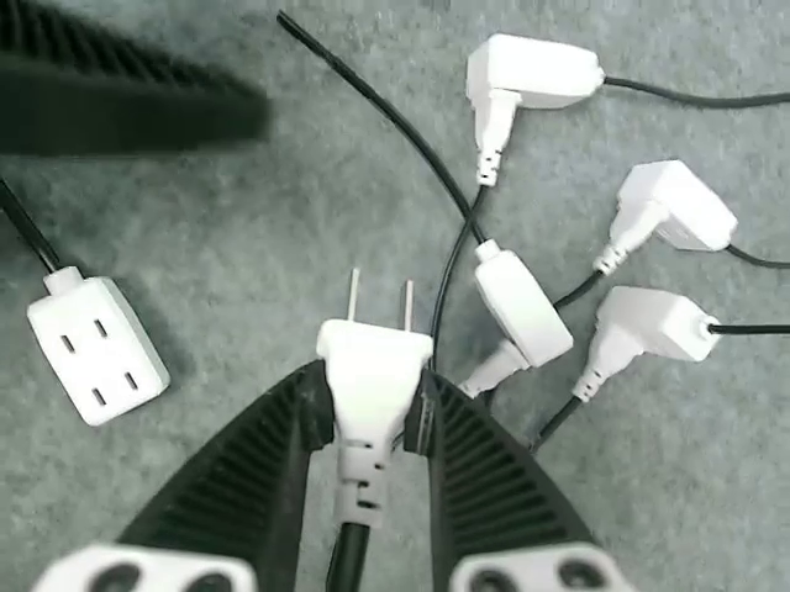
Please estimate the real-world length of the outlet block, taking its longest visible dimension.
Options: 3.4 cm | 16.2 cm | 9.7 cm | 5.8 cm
5.8 cm
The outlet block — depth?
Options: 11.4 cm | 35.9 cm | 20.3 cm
20.3 cm
